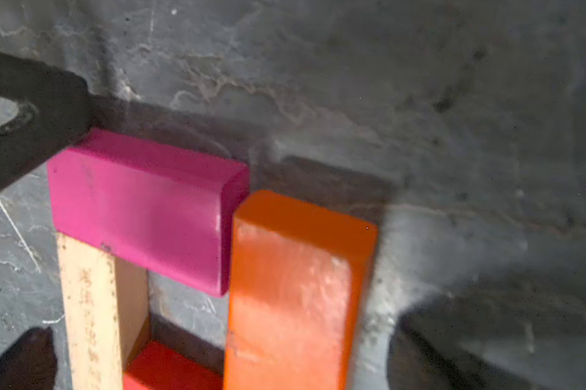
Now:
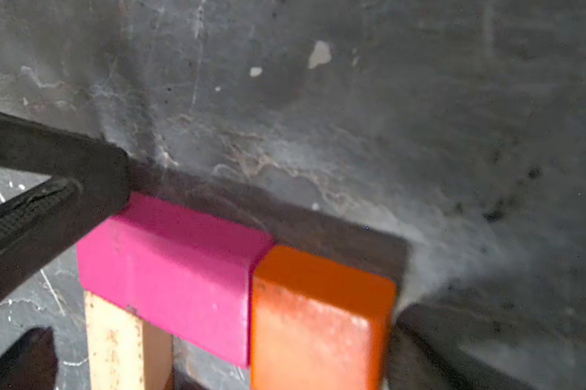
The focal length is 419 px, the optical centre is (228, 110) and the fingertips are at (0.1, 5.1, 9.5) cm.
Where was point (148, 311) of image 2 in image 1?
[120, 246]
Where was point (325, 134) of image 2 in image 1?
[279, 43]
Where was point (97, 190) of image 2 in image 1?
[56, 117]
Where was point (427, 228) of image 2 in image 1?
[380, 127]
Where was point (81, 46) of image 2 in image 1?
out of view
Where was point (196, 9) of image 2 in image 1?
out of view
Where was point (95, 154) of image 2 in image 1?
[52, 79]
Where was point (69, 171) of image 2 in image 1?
[24, 94]
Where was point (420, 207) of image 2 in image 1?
[373, 107]
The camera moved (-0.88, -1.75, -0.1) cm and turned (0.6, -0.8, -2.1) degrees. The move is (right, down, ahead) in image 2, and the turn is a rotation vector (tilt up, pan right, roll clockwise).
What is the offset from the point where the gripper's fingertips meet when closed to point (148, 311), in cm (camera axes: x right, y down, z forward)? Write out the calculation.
Same point in image 1: (120, 246)
Lens distortion: small
With the camera's turn undone = (120, 246) rotated by (-0.6, 0.8, 2.1) degrees = (121, 246)
Disparity in y = 246 - 311 = -65 px
Pixels from centre = 246 - 110 = 136 px
Depth = (focal length · move down - pixels from centre · move ahead) / disparity = (419 · (-1.75) - 136 · (-0.1)) / (-65) = (-733.25 - (-13.6)) / (-65) = -719.65 / (-65) = 11.1 cm
Right of the camera ≈ -2.1 cm
Down from the camera ≈ 5.0 cm
Offset = (right, down, depth) - fingertips = (-2.1, 5.0, 11.1) - (0.1, 5.1, 9.5) = (-2.2, -0.1, 1.6) cm
Is that point where the fingertips would close? maybe
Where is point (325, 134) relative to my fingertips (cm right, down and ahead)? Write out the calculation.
Same point in image 1: (279, 43)
Lens distortion: small, but non-square pixels can throw off triangulation
Depth ≈ 9.5 cm
Right of the camera = (x - centre x) · depth / focal length = (325 - 228) · 9.5 / 419 = 2.2 cm
Down from the camera = (y - centre y) · depth / focal length = (134 - 110) · 9.5 / 419 = 0.5 cm
Offset = (right, down, depth) - fingertips = (2.2, 0.5, 9.5) - (0.1, 5.1, 9.5) = (2.1, -4.6, 0.0) cm
Is that point where the fingertips would close? no
